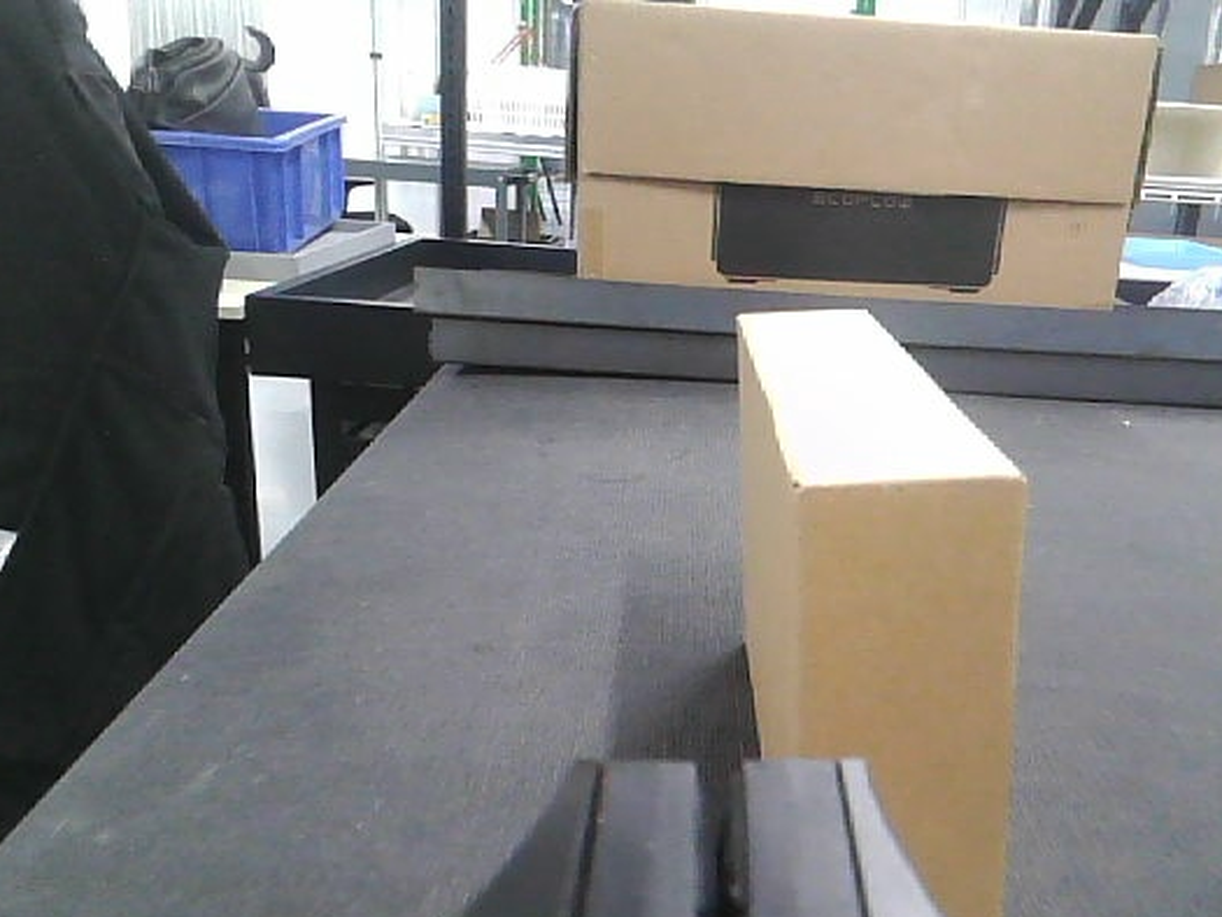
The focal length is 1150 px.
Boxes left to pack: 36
**Does the dark panel at (857, 238) have a width larger than 6 inches? True or false?**
False

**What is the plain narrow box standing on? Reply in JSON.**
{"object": "plain narrow box", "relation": "on", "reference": "dark work surface"}

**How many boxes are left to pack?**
There are 36 boxes left to pack.

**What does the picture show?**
A gripper points over a dark work surface with a plain cardboard box standing on it, with a larger cardboard box and a blue bin in the background.

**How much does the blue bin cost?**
I can't tell the blue bin's price from a photo.

